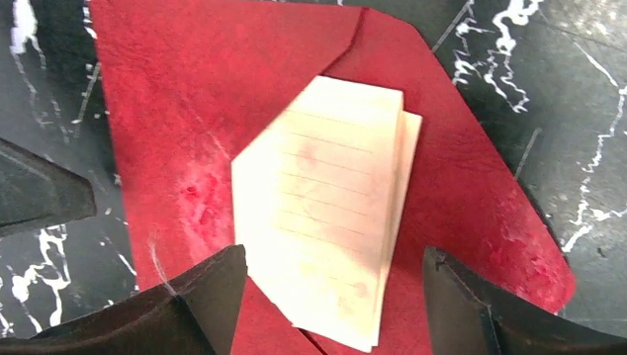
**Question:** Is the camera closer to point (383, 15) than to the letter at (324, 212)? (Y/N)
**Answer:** Y

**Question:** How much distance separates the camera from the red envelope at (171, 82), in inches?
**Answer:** 6.9 inches

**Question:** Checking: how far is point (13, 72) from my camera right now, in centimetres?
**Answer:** 20.7 centimetres

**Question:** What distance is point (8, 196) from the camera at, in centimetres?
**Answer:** 15.6 centimetres

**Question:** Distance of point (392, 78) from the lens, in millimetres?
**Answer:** 141 millimetres

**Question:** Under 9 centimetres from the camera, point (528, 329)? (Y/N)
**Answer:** Y

